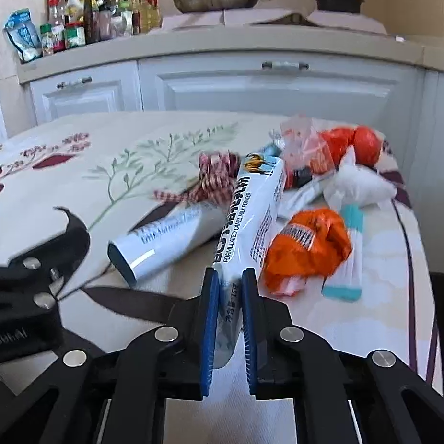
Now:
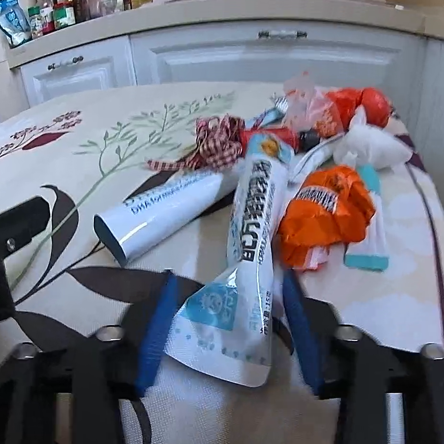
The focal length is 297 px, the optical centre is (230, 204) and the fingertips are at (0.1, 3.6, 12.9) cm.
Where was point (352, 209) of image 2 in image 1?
[327, 247]
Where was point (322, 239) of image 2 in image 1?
[299, 271]
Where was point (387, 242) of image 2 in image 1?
[364, 275]
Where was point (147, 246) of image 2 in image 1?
[154, 271]
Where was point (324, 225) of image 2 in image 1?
[300, 259]
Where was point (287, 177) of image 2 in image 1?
[276, 212]
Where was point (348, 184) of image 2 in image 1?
[327, 225]
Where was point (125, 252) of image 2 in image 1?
[136, 275]
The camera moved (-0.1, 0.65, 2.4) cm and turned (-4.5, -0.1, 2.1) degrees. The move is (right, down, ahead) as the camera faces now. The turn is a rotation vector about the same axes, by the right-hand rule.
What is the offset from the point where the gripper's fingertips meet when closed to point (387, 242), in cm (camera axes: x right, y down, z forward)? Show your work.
Same point in image 1: (364, 275)
Lens distortion: too large to triangulate
Estimated depth: about 15.1 cm
Right of the camera: about 8.9 cm
Down from the camera: about 2.2 cm
From the fingertips = (right, down, depth) - fingertips = (8.9, 2.2, 15.1) - (0.1, 3.6, 12.9) = (8.8, -1.4, 2.2) cm
Between the fingers? no
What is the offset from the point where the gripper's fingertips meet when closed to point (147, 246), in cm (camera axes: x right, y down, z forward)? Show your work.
Same point in image 1: (154, 271)
Lens distortion: too large to triangulate
Estimated depth: about 14.6 cm
Right of the camera = (x - centre x) * depth / focal length = (147 - 230) * 14.6 / 297 = -4.1 cm
Down from the camera = (y - centre y) * depth / focal length = (246 - 204) * 14.6 / 297 = 2.1 cm
From the fingertips = (right, down, depth) - fingertips = (-4.1, 2.1, 14.6) - (0.1, 3.6, 12.9) = (-4.2, -1.5, 1.7) cm
Between the fingers? no
